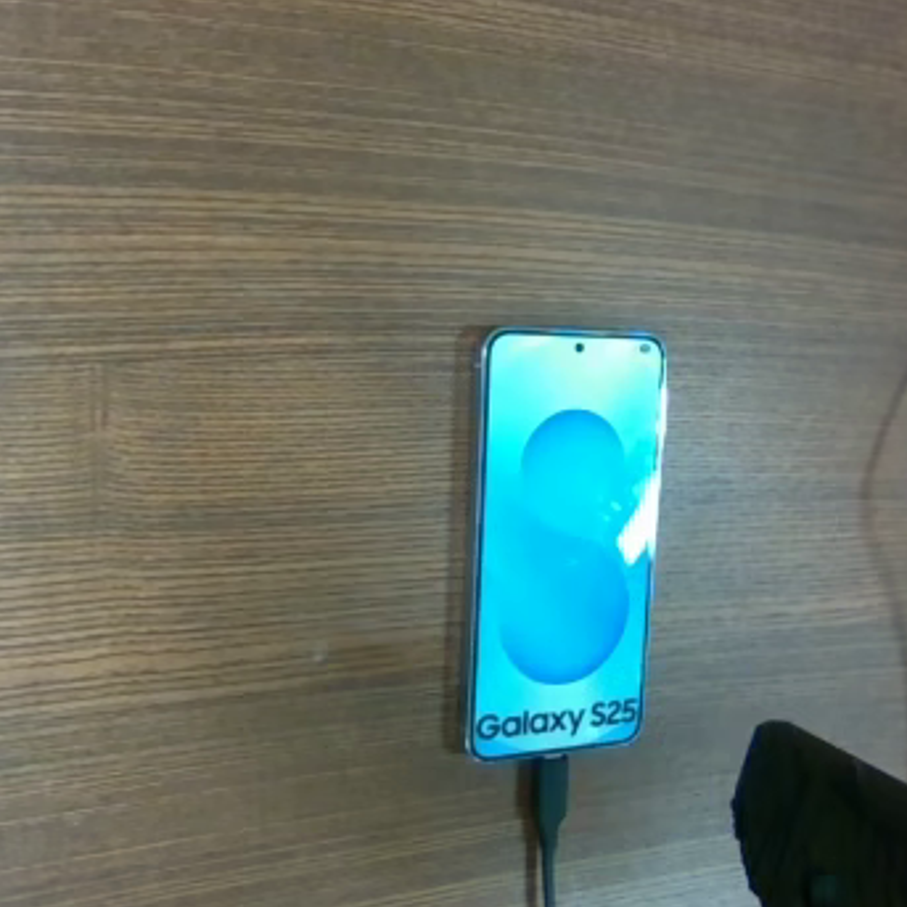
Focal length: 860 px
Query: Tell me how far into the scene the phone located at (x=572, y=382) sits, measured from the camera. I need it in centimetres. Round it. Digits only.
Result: 29
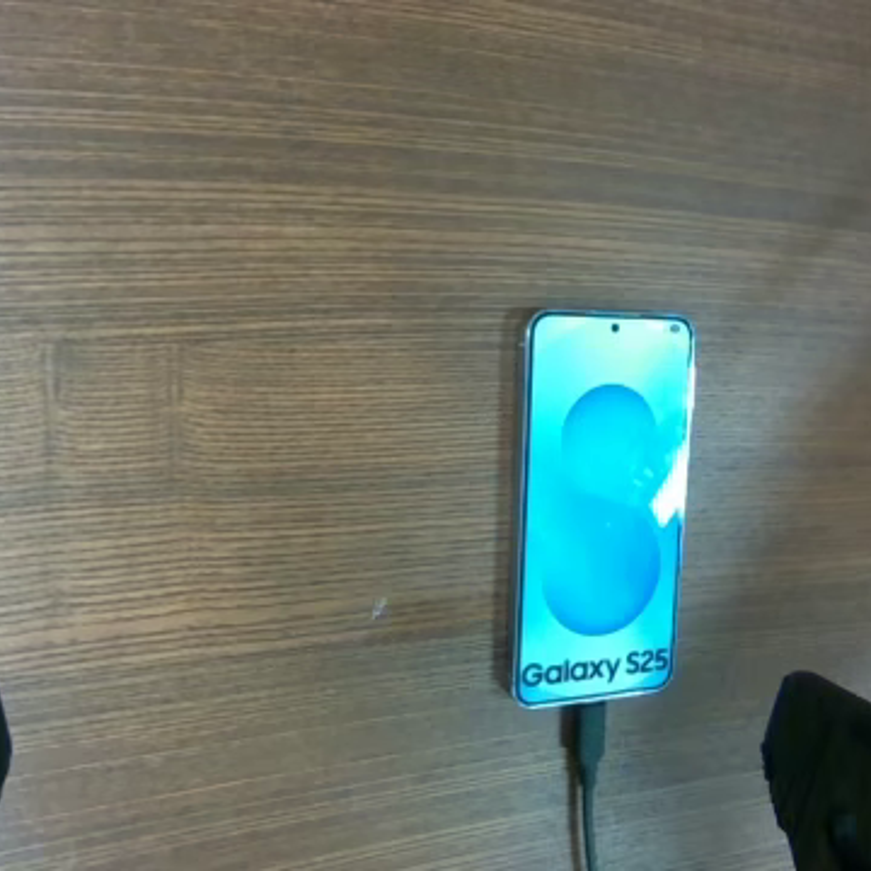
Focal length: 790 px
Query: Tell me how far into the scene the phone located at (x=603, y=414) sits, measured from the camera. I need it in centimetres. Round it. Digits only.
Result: 29
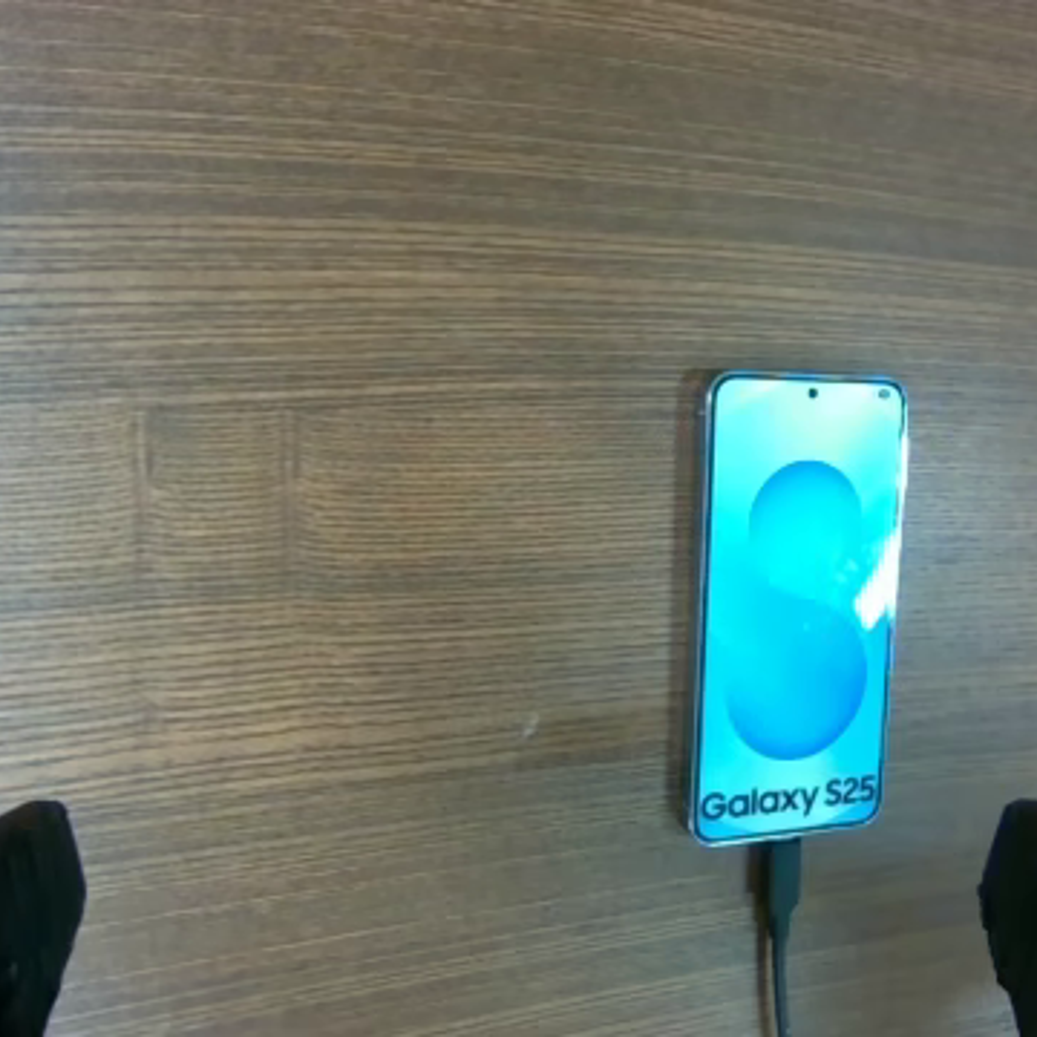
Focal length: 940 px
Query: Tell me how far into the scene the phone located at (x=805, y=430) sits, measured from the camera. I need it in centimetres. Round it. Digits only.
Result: 29
